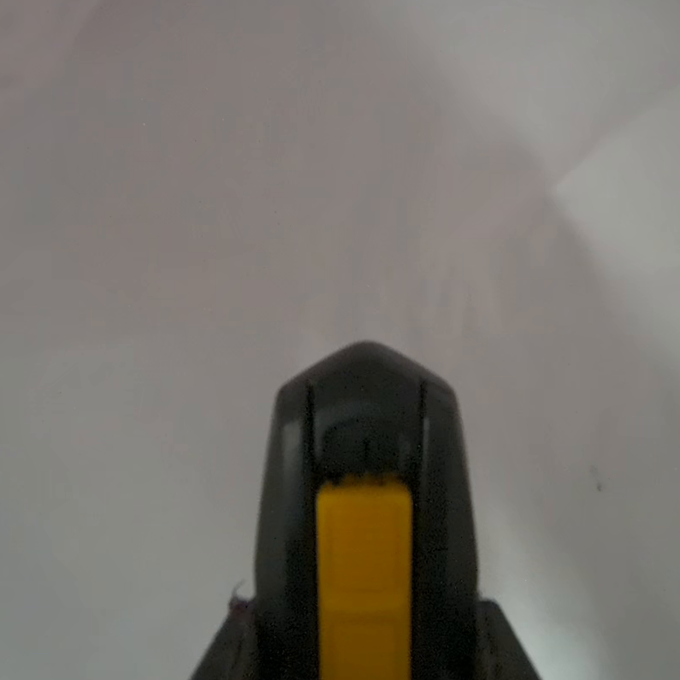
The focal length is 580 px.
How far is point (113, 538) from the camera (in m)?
0.189
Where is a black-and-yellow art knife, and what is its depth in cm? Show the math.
Pixel: (362, 525)
Opposite edges: (256, 592), (476, 592)
Span in pixels = 476 - 256 = 220 px
True span: about 3.1 cm
Distance from the camera = focal length * true span / span in pixels = 580 * 3.1 / 220 = 8.2 cm
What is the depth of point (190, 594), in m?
0.184
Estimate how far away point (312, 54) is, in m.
0.200
